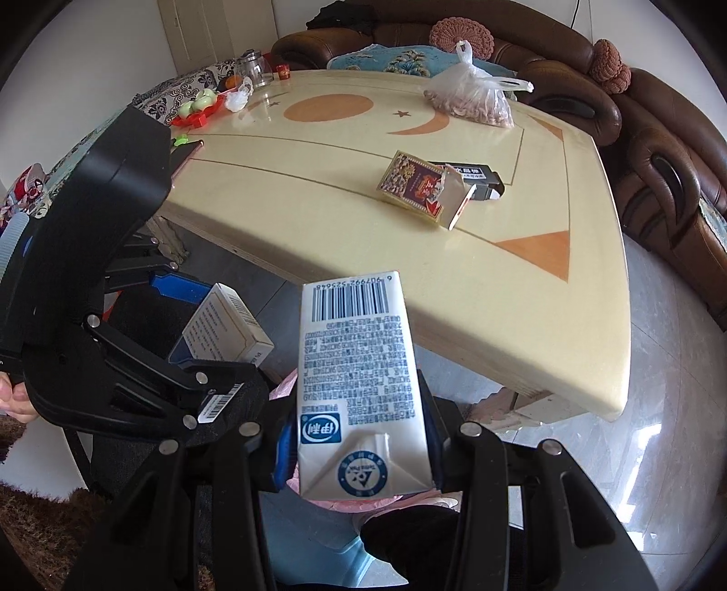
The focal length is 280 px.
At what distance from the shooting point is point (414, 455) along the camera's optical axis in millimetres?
72

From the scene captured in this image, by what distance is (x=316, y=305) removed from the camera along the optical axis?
10.3cm

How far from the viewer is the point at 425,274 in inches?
10.65

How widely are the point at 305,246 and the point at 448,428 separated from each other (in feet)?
0.856

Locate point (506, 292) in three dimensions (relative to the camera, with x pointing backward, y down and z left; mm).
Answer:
(-254, -14, -148)

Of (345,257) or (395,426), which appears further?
(345,257)

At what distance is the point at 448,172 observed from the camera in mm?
270

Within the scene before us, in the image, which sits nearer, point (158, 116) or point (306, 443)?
point (306, 443)

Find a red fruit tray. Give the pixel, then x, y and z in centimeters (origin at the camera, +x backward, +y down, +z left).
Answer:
[212,110], at (-60.5, -59.9, 45.0)

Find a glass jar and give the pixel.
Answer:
[255, 68]

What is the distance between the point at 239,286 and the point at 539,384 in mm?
864

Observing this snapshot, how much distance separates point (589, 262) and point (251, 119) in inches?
28.99

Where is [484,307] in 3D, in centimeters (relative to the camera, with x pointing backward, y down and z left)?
(-24.9, 0.1, -11.9)

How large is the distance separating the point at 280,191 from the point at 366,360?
0.340 m

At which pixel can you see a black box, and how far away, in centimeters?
(473, 177), 30.6 centimeters

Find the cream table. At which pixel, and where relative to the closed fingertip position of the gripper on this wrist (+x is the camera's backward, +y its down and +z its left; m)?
(318, 182), offset (-0.229, -0.209, 0.058)

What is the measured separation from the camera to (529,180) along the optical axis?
0.345m

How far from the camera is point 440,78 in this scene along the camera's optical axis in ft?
1.437

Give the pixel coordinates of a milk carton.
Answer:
(359, 387)

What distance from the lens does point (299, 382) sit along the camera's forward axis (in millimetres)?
88

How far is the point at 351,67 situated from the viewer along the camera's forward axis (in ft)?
3.290

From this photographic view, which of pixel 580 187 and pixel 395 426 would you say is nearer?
pixel 395 426
